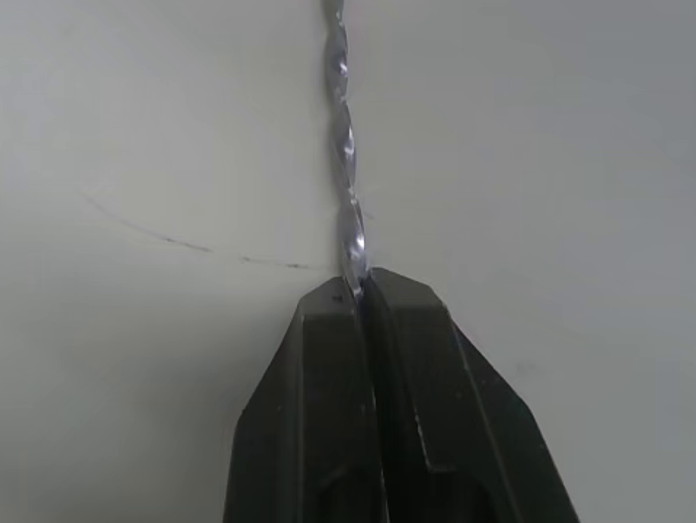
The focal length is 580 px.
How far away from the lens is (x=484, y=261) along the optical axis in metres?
0.10

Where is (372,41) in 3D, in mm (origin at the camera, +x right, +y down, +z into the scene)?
(5, -44, 113)

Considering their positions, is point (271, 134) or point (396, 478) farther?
point (271, 134)

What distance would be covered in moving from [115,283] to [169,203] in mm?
17

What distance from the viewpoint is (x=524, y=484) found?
0.196ft

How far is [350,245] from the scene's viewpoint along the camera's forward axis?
0.10 metres

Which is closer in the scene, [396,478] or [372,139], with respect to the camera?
[396,478]

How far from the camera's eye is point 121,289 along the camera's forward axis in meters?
0.10

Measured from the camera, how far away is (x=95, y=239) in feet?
0.33

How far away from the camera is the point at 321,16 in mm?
115

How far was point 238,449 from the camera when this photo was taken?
63mm

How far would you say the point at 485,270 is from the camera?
10.3 cm

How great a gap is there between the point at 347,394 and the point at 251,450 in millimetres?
12

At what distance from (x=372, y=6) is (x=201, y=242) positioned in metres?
0.06

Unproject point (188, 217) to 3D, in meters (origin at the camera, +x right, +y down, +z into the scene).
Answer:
(-0.029, -0.008, 0.103)

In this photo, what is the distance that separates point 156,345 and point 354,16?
0.07m

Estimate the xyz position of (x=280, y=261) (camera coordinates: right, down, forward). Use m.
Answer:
(-0.012, 0.000, 0.102)

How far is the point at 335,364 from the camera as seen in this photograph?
69 millimetres

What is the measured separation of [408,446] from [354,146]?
61 millimetres
